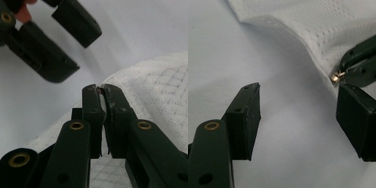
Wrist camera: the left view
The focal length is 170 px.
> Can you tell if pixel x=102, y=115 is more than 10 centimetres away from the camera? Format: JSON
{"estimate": false}
